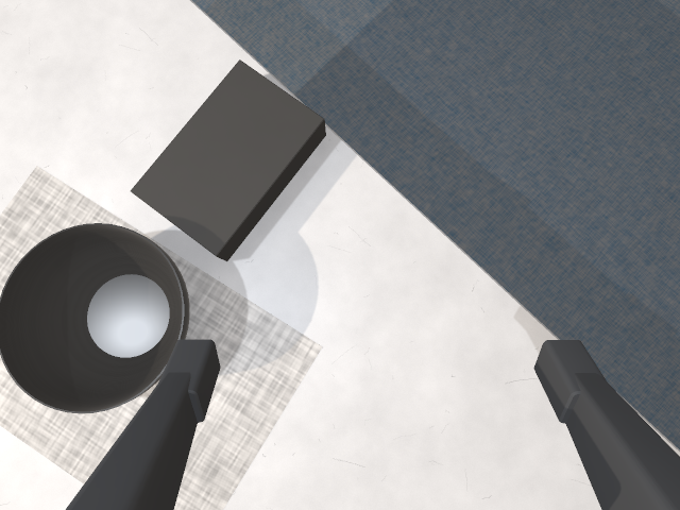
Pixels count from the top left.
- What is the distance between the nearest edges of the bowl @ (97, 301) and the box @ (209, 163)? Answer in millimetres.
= 23
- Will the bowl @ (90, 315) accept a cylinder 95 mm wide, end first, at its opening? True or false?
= True.
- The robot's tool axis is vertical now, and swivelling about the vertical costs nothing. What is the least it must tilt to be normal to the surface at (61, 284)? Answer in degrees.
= 52
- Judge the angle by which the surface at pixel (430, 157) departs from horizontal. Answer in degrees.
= 0
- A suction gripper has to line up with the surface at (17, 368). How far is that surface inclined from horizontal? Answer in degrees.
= 84
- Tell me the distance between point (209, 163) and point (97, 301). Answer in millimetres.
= 163
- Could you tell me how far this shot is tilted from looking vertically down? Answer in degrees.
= 8
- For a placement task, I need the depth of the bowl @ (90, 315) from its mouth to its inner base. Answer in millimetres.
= 59
